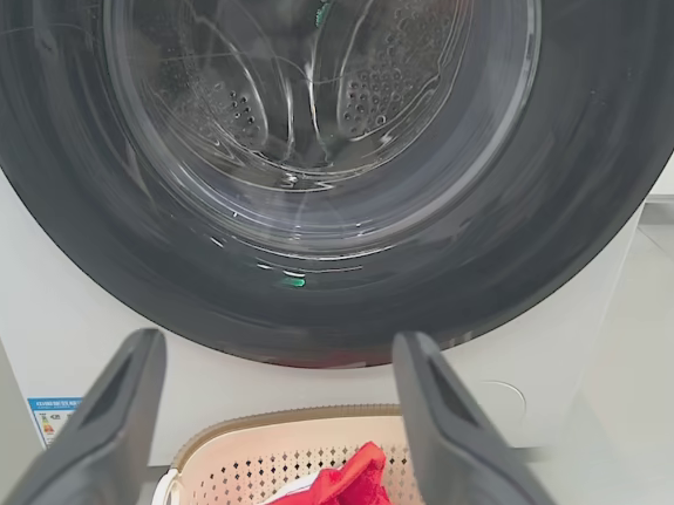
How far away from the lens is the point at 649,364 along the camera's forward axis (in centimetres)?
84.8

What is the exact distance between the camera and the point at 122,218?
0.426 meters

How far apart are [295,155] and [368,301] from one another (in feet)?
0.451

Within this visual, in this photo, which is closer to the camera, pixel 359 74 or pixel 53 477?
pixel 53 477

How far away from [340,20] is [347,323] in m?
0.235

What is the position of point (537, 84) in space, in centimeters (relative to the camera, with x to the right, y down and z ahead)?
(13.7, -11.4, 41.4)

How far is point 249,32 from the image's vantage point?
0.439 meters

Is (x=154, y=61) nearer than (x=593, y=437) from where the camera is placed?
Yes

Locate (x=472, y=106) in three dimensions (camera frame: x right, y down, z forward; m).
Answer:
(0.105, -0.112, 0.463)

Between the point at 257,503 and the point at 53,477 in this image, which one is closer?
the point at 53,477

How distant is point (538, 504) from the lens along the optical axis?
0.220 feet

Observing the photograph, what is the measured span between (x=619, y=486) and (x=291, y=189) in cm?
50.2

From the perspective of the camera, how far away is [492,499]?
6.8cm

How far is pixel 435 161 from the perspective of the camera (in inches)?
18.92

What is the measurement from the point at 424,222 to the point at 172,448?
0.357 metres

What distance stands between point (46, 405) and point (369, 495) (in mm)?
331

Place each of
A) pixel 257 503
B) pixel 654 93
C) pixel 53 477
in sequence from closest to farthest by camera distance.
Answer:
pixel 53 477, pixel 654 93, pixel 257 503

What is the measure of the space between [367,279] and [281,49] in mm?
190

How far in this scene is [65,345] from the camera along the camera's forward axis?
502 millimetres

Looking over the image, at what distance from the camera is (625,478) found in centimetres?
66.2

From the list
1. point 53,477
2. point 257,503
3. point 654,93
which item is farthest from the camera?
point 257,503

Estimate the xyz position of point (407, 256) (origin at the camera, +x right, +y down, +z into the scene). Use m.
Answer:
(0.055, 0.004, 0.457)

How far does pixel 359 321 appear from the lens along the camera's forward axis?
474 mm
